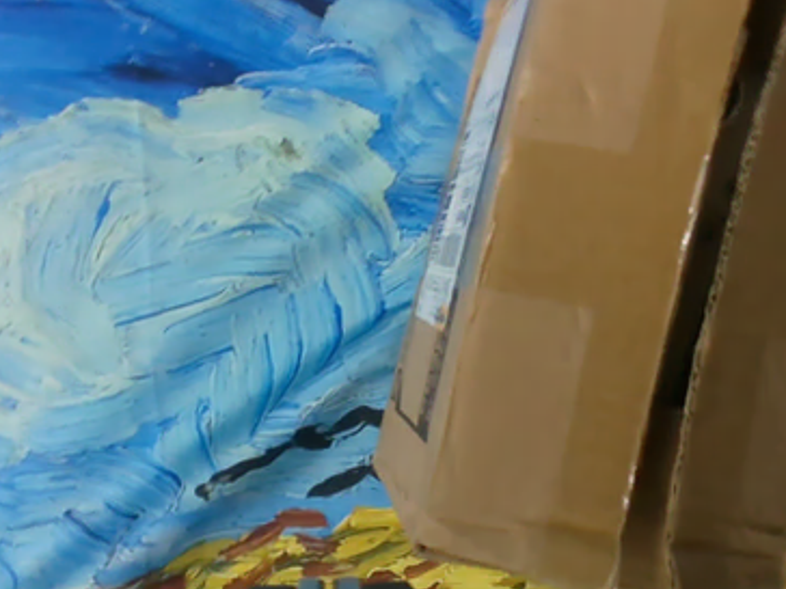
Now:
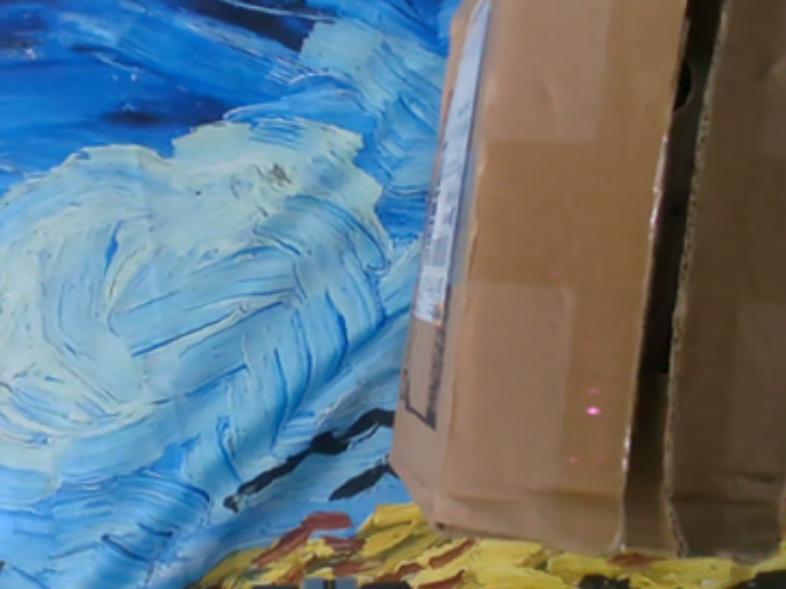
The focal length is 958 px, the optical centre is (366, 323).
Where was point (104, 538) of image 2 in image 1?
[67, 514]
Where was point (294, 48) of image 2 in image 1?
[318, 15]
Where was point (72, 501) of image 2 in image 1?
[36, 472]
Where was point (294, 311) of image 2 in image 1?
[289, 295]
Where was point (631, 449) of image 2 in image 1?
[635, 487]
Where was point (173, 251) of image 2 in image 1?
[168, 219]
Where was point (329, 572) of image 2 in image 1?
[299, 572]
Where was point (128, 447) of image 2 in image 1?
[101, 421]
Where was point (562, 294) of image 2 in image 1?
[578, 313]
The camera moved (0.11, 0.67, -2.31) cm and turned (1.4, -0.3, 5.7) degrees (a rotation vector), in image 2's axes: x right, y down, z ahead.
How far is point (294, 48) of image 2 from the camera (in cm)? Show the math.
Match in image 1: (318, 15)
Lens distortion: small
Corrected for the turn = (318, 15) rotated by (-1.4, 0.3, -5.7) degrees = (294, 47)
Parallax in y = 47 − 48 = -1 px, too small to triangulate
Estimated depth ≈ 44.3 cm
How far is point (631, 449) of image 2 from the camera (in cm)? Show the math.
Match in image 1: (635, 487)
Lens distortion: small
Corrected for the turn = (635, 487) rotated by (-1.4, 0.3, -5.7) degrees = (658, 483)
Parallax in y = 483 − 449 = 34 px
Pixels from centre = 483 − 323 = 160 px
Depth = (focal length × move down − pixels from centre × move ahead) ÷ parallax = (958 × 0.67 − 160 × (-2.31)) ÷ 34 = (641.86 − (-369.6)) ÷ 34 = 1011.46 ÷ 34 = 29.7 cm
